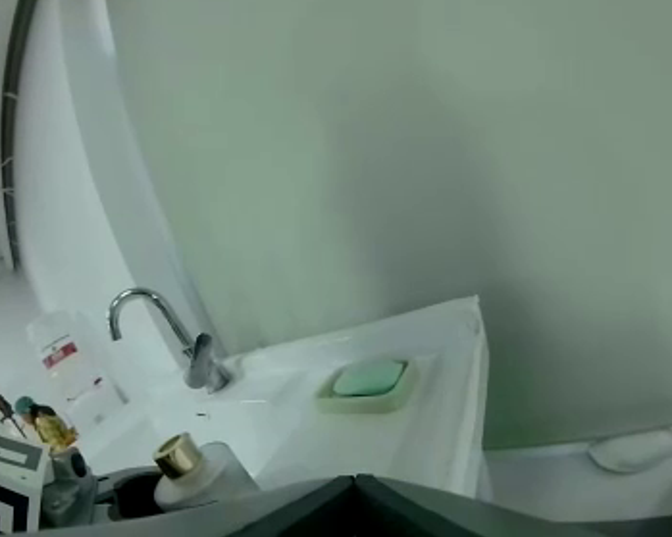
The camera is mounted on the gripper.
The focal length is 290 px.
### Could you estimate how far pixel (370, 320) is from the camera, in mm? Tell me briefly.
About 548 millimeters.

### Taking depth into account, what's the distance between pixel (376, 79) and pixel (613, 235), in mm? Answer in a sentence.
The distance is about 422 millimeters.

### Which is nearer to us in this shot, pixel (586, 451) or the bottle @ (193, 466)? Tell me briefly.
The bottle @ (193, 466).

